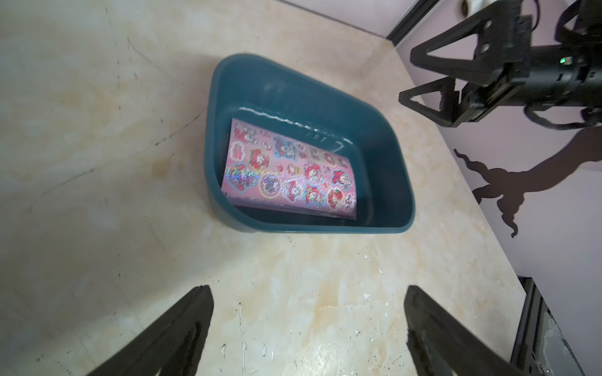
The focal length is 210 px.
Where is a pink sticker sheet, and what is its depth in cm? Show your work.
Position in the image: (285, 175)
Edges: (287, 211), (298, 141)
Apparent span = √((298 - 287)² + (211 - 141)²) = 71 px
Physical span ≈ 9.0 cm
Depth = focal length × physical span / apparent span = 210 × 9.0 / 71 = 26.6 cm
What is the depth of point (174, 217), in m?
0.17
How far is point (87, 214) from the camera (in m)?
0.15
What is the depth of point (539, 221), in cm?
51.2
